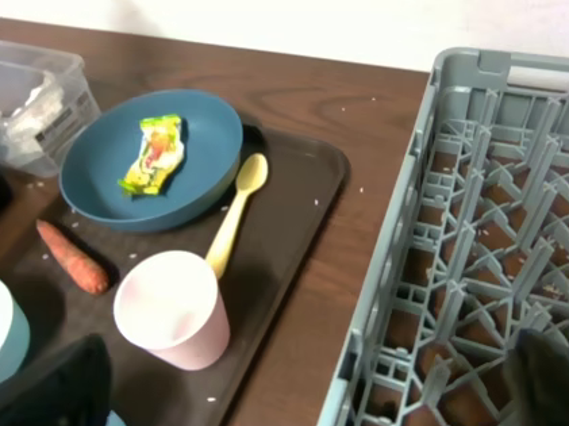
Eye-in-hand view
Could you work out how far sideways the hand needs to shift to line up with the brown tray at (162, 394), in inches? 4.5 to the left
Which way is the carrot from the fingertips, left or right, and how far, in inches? 8.1 to the left
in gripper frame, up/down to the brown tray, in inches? 8.5 down
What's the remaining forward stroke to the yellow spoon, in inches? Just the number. 15.4
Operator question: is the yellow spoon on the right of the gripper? No.
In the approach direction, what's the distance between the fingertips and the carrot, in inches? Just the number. 10.9
